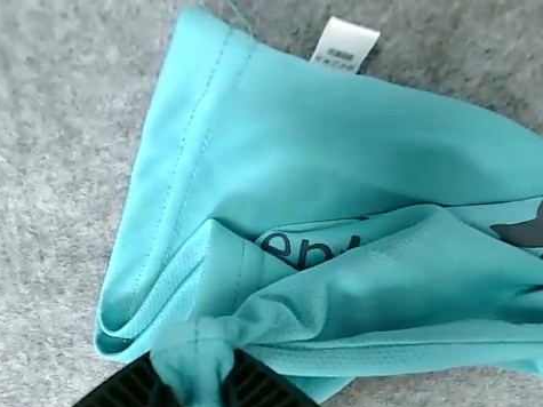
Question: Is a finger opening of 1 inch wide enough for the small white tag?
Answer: Yes

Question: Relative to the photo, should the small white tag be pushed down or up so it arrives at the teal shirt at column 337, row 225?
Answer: Down

